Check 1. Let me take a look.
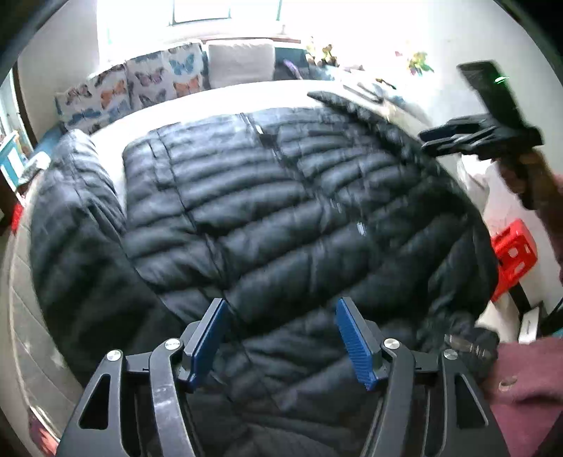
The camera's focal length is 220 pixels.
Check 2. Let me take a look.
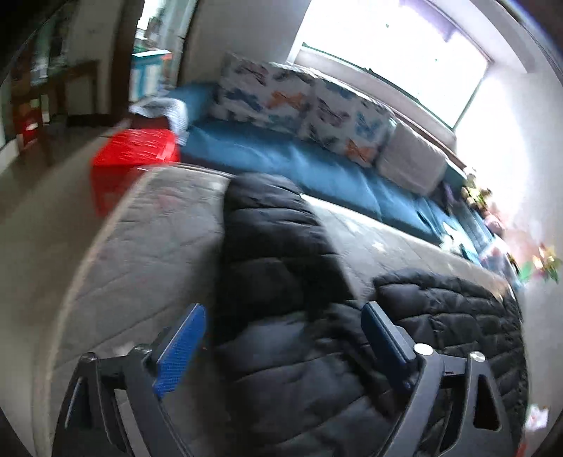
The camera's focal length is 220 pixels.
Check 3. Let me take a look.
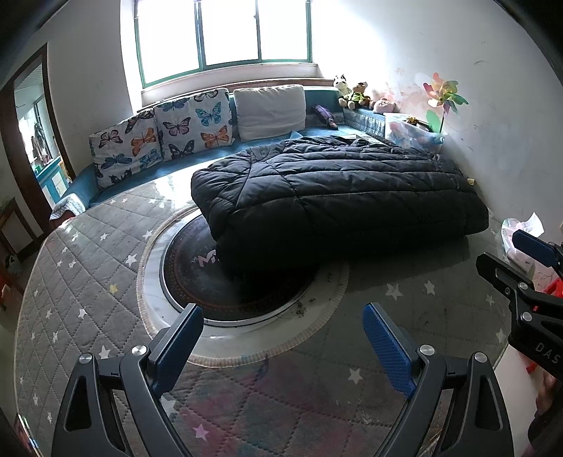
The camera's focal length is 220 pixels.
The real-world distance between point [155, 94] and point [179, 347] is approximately 243.9 centimeters.
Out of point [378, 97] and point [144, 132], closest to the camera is point [144, 132].
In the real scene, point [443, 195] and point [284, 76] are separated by 255.4 centimeters, point to point.
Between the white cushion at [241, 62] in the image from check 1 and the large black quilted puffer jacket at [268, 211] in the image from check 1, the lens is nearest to the large black quilted puffer jacket.
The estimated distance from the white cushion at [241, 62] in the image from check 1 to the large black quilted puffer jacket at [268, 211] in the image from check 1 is 183.2 centimeters.
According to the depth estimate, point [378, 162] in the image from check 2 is 137.9 centimeters from the camera.
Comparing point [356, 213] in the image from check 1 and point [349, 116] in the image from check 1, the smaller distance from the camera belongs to point [356, 213] in the image from check 1.
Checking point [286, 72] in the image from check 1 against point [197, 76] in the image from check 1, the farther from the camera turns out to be point [286, 72] in the image from check 1.
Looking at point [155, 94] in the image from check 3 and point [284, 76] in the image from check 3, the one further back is point [284, 76] in the image from check 3.
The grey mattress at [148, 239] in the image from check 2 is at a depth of 20.2 centimeters.
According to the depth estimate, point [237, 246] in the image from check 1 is 17.3 centimeters from the camera.
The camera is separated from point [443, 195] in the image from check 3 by 26.3 centimeters.
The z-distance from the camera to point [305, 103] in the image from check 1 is 39.3 centimeters.
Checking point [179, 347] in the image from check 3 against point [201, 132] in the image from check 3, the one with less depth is point [179, 347] in the image from check 3.
